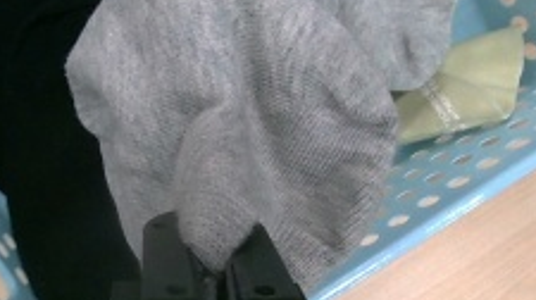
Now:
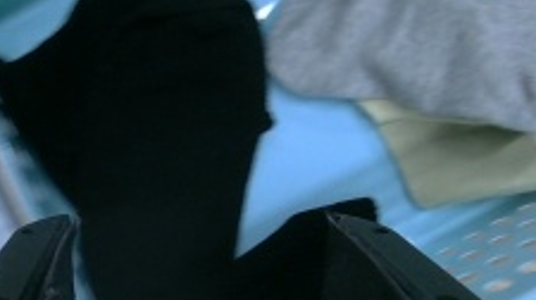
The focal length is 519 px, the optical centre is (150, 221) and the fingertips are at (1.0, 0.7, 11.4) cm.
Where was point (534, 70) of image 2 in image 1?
[413, 30]
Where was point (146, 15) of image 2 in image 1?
[47, 11]
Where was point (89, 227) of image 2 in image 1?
[17, 214]
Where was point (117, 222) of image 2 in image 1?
[43, 207]
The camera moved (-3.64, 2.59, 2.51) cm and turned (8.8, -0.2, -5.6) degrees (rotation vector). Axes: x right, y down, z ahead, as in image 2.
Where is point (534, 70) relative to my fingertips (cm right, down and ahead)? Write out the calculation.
In image 1: (413, 30)
Lens distortion: small
With the camera's turn undone = (413, 30) rotated by (-8.8, 0.2, 5.6) degrees = (418, 141)
Disparity in x = 418 - 534 = -116 px
Pixels from centre = 418 - 150 = 268 px
Depth = (focal length * move right - pixels from centre * move ahead) / disparity = (519 * (-3.64) - 268 * 2.51) / (-116) = (-1889.16 - 672.68) / (-116) = -2561.84 / (-116) = 22.1 cm
Right of the camera: about 16.6 cm
Down from the camera: about -6.5 cm
Offset = (right, down, depth) - fingertips = (16.6, -6.5, 22.1) - (1.0, 0.7, 11.4) = (15.6, -7.2, 10.7) cm
Between the fingers? no
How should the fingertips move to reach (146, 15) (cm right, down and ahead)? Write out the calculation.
In image 1: (47, 11)
Lens distortion: small
With the camera's turn undone = (47, 11) rotated by (-8.8, 0.2, 5.6) degrees = (70, 91)
Disparity in x = 70 - 146 = -76 px
Pixels from centre = 70 - 150 = -80 px
Depth = (focal length * move right - pixels from centre * move ahead) / disparity = (519 * (-3.64) - (-80) * 2.51) / (-76) = (-1889.16 - (-200.8)) / (-76) = -1688.36 / (-76) = 22.2 cm
Right of the camera = (x - centre x) * depth / focal length = (146 - 150) * 22.2 / 519 = -0.2 cm
Down from the camera = (y - centre y) * depth / focal length = (15 - 221) * 22.2 / 519 = -8.8 cm
Offset = (right, down, depth) - fingertips = (-0.2, -8.8, 22.2) - (1.0, 0.7, 11.4) = (-1.2, -9.5, 10.8) cm
Between the fingers? no
